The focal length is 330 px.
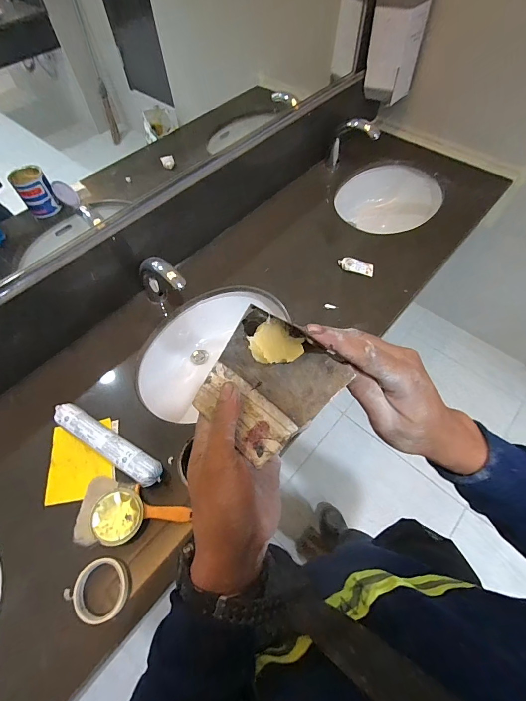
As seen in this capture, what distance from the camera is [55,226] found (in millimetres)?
1183

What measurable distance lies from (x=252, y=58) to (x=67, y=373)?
166.1 centimetres

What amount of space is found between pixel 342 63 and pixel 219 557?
1464 millimetres

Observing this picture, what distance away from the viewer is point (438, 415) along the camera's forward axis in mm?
269

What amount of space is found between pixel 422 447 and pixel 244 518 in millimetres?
157

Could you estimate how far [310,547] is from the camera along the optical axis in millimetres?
1324

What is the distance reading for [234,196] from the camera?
1.007 m

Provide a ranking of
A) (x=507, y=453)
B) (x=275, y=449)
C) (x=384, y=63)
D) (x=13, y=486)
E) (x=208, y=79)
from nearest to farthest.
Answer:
1. (x=275, y=449)
2. (x=507, y=453)
3. (x=13, y=486)
4. (x=384, y=63)
5. (x=208, y=79)

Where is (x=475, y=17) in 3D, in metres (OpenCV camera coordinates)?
(0.646, -1.015, 1.011)

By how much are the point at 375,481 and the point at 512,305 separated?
118.2cm

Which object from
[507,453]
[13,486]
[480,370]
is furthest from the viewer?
[480,370]

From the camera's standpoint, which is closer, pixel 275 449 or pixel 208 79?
pixel 275 449

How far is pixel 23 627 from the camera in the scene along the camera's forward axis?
57.0 cm

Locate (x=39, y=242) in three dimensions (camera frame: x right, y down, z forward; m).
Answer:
(-0.764, -0.368, 1.135)

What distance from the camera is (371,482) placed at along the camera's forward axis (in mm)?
1378

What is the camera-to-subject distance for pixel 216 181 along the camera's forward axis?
935 millimetres

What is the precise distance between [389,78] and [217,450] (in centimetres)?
136.6

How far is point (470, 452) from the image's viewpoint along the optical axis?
284 mm

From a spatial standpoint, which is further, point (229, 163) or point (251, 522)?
point (229, 163)

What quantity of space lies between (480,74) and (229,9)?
1161 mm

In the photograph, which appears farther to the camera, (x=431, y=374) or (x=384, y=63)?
(x=431, y=374)

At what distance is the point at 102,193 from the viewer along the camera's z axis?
46.20 inches

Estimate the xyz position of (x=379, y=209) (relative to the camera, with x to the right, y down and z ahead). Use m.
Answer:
(0.453, -0.549, 1.289)
